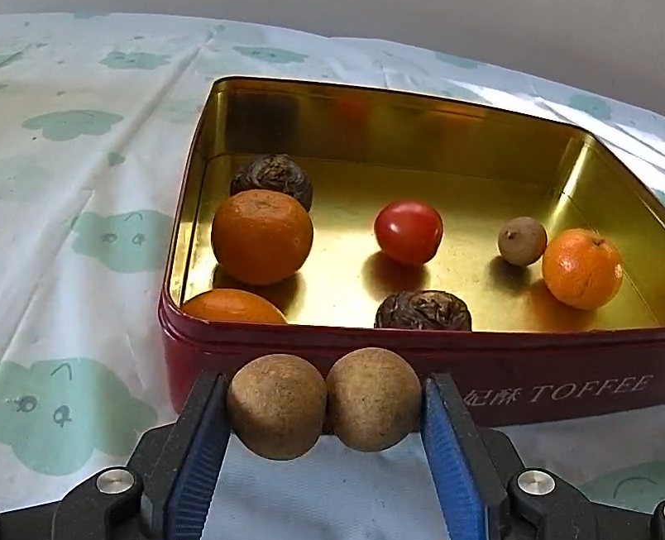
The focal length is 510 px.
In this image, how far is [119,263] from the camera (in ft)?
0.673

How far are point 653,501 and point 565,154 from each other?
0.736 feet

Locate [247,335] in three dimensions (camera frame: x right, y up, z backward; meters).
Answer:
(-0.022, -0.017, -0.129)

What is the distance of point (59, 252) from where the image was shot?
0.666 feet

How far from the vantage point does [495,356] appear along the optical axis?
143 millimetres

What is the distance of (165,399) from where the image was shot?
16.2cm

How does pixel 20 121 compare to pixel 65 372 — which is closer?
pixel 65 372

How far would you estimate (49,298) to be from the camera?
18.3 centimetres

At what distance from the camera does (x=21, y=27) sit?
43.4cm

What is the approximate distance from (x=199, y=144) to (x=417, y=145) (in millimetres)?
138

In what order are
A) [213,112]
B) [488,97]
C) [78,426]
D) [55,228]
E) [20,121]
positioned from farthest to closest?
[488,97] → [20,121] → [213,112] → [55,228] → [78,426]

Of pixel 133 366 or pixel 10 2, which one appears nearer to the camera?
pixel 133 366

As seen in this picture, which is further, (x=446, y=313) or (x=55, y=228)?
(x=55, y=228)

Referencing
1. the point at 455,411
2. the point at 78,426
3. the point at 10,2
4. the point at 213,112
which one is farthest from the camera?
the point at 10,2

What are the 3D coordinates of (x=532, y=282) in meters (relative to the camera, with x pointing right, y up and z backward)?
(0.101, -0.007, -0.243)

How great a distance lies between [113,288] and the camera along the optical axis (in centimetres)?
19.4

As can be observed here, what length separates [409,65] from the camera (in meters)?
0.461

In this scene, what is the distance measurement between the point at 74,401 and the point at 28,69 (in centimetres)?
34.2

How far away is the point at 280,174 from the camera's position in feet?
0.758

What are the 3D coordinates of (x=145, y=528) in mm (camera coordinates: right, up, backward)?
(-30, -42, -71)

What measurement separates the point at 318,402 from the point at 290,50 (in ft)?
1.346

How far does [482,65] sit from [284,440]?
50.0 cm

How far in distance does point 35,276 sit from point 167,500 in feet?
0.513
